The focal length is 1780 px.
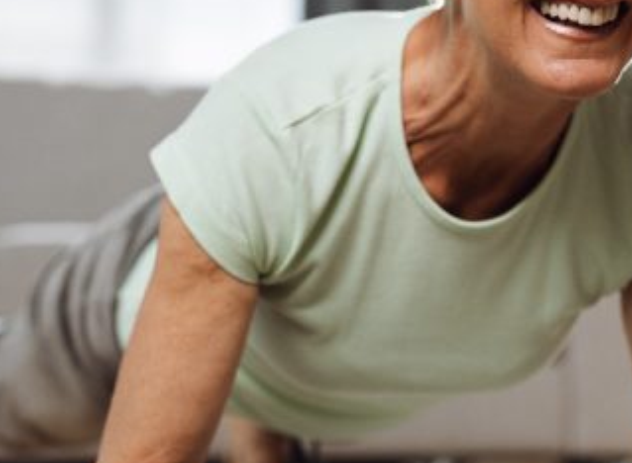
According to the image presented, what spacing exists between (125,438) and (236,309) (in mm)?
137

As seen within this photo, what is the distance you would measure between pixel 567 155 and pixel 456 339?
0.21m

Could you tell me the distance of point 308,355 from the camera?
5.67 feet

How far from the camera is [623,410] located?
11.1 ft

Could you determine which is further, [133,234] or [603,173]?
[133,234]

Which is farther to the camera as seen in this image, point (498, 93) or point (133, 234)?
point (133, 234)

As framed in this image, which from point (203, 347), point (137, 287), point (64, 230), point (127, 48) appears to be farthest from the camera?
point (127, 48)

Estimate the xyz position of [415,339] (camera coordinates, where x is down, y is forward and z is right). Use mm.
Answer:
(101, 1669, 93)

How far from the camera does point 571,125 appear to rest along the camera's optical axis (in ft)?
5.22

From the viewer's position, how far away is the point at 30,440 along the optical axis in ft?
7.85

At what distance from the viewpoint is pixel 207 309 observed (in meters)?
1.45

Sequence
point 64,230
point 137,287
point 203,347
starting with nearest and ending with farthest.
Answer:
point 203,347
point 137,287
point 64,230

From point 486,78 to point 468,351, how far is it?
0.32 m

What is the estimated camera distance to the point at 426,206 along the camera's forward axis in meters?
1.54

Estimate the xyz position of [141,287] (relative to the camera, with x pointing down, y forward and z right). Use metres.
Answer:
(0.06, 1.94, -0.19)

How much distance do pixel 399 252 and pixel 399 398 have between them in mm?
302

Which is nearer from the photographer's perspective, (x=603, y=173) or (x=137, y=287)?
(x=603, y=173)

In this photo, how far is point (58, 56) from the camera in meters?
5.05

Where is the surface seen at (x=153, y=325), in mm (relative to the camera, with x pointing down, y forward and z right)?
(76, 1451, -131)

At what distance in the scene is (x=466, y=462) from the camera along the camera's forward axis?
11.8 ft

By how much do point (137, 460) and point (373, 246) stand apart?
29 cm

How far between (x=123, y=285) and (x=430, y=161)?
0.57m

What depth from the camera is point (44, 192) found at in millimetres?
3883
